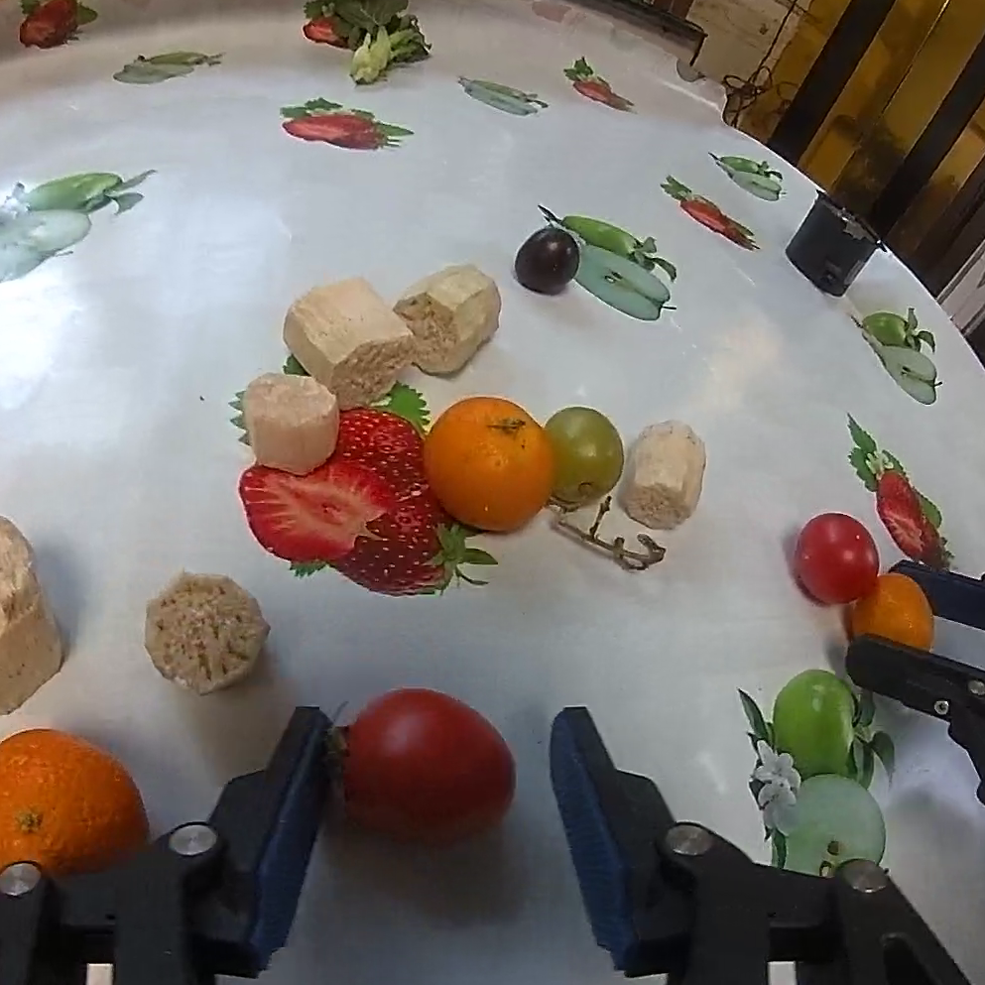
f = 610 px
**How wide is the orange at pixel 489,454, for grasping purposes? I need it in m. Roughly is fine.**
About 0.03 m.

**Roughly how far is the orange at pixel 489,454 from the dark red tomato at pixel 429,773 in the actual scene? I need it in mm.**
About 77 mm.

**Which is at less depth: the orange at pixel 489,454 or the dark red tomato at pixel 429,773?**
The dark red tomato.

